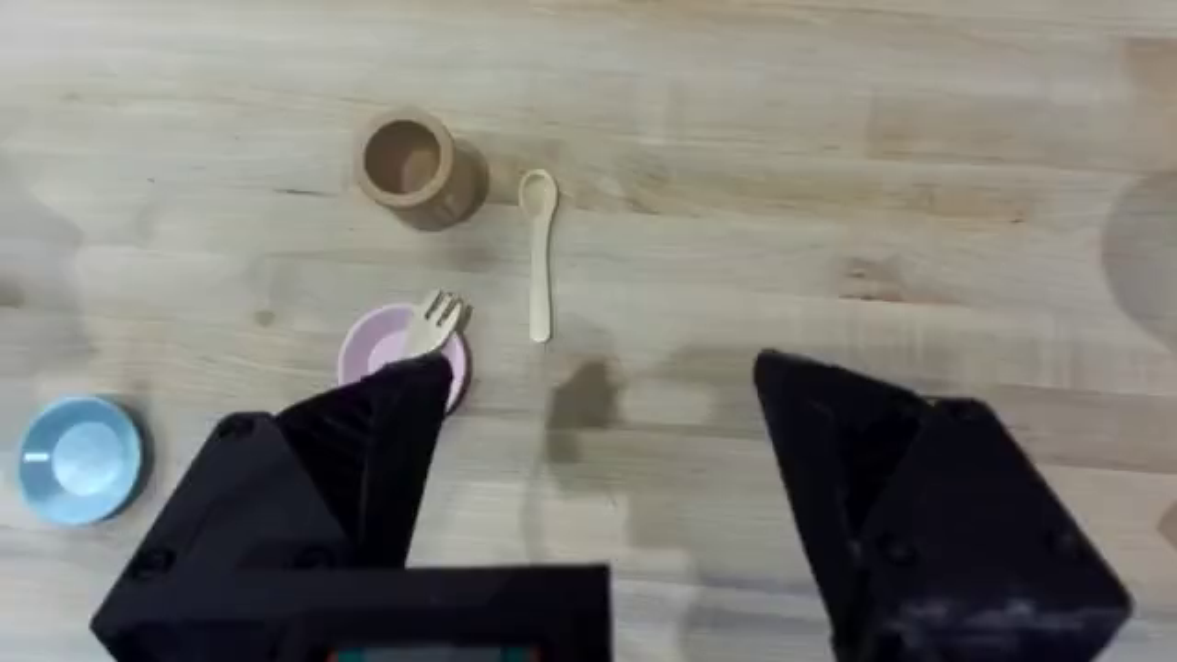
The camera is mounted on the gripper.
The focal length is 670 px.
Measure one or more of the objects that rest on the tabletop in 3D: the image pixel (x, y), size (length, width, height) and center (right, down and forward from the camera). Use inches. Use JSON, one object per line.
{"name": "wooden cup", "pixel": [407, 160], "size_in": [2.5, 2.3, 2.2], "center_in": [-3.9, -3.6, 16.1]}

